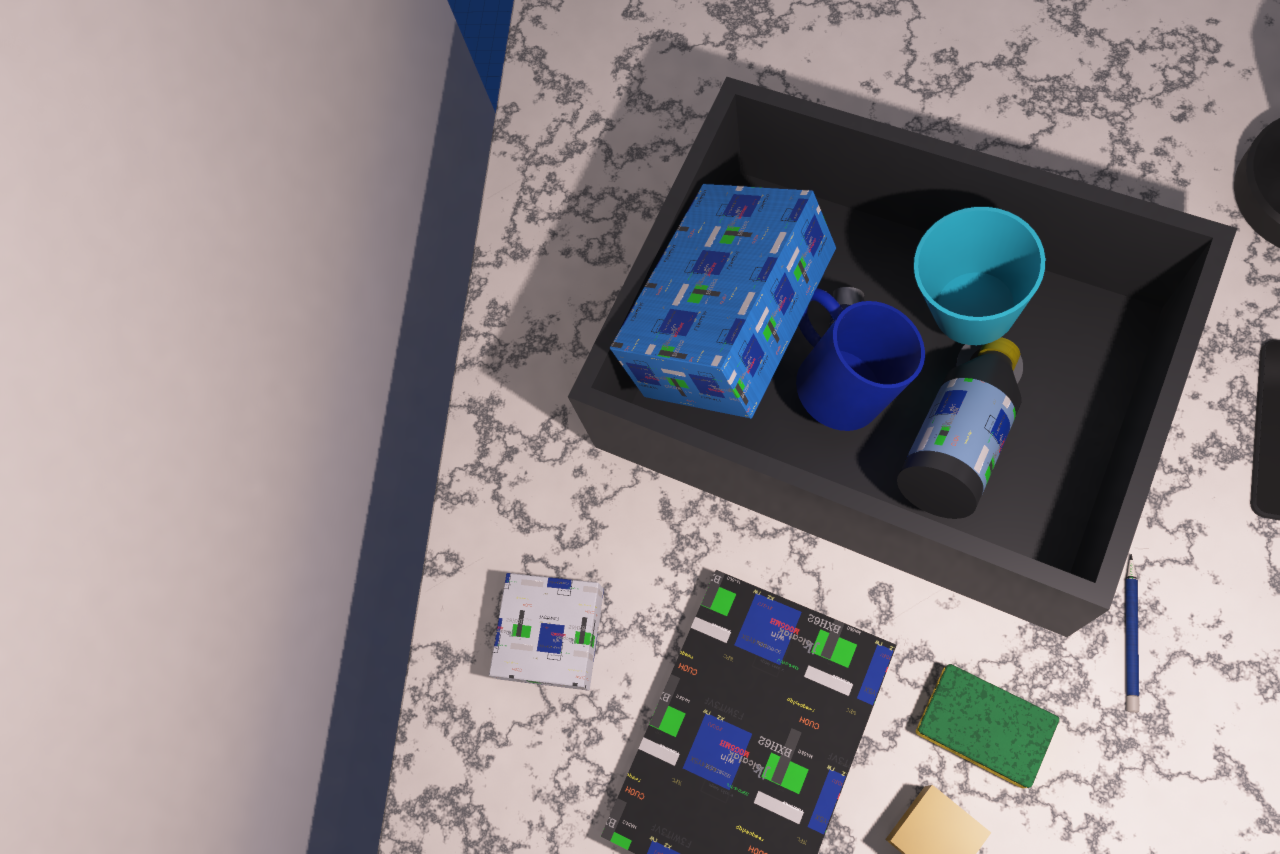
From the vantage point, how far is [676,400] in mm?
829

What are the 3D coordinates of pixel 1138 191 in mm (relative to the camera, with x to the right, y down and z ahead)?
(427, -202, 940)

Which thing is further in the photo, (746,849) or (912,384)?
(912,384)

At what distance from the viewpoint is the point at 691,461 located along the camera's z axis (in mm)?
833

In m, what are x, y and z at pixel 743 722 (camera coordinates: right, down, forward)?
(0.077, 0.220, 0.818)

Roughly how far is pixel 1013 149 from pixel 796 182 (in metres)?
0.194

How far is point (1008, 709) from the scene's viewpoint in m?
0.792

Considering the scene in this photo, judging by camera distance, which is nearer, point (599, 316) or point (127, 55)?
point (127, 55)

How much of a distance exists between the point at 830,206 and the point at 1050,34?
10.45 inches

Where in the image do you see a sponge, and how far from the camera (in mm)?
[988, 726], 790 mm

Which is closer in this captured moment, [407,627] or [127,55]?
[127,55]

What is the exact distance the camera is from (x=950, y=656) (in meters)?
0.835

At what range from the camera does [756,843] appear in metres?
0.789

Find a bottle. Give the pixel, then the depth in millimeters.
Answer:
(963,433), 795 millimeters

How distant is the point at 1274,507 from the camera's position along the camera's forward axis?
83.1 cm

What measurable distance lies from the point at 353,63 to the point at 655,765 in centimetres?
65.4

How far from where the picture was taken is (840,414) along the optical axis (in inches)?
33.30

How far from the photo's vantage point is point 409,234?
1.128 m

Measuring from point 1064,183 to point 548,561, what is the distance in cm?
49.6
